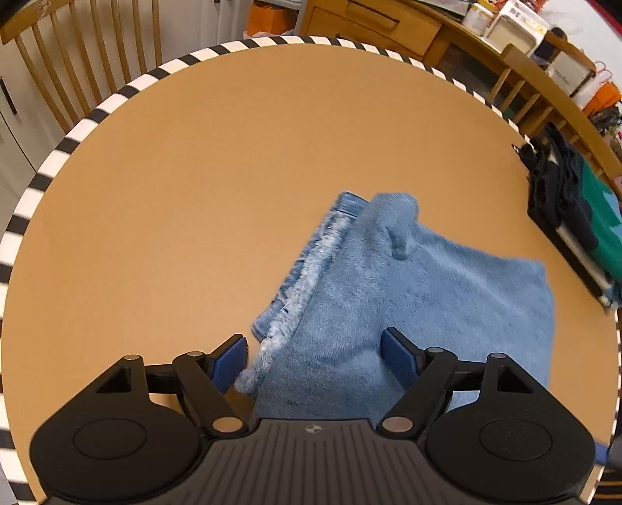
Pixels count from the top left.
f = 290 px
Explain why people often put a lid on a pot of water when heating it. A lid traps heat and steam, so the water boils sooner.
Which of the spot located at (194, 194) and pixel (252, 435) is at the front, depth-wise? pixel (252, 435)
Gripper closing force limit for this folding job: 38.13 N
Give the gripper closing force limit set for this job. 38.13 N
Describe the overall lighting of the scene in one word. bright
Looking at this photo, what's the depth of pixel (388, 137), in millimetres? Digits only. 271
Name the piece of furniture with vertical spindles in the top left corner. a wooden chair
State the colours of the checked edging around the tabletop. black and white
